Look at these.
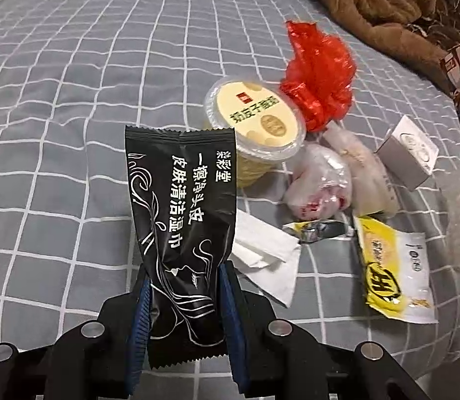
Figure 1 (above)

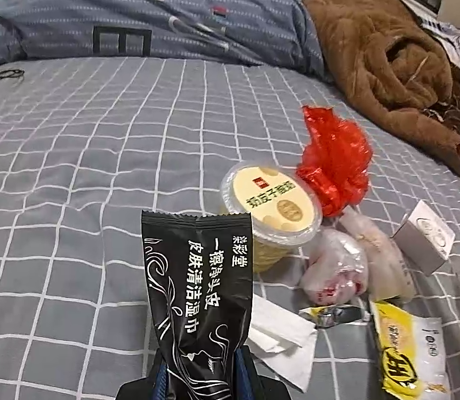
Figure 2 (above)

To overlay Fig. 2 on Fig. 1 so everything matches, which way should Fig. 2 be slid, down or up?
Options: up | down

up

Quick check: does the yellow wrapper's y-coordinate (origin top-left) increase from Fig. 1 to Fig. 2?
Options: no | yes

yes

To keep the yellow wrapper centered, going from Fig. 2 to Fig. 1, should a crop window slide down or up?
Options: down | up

up

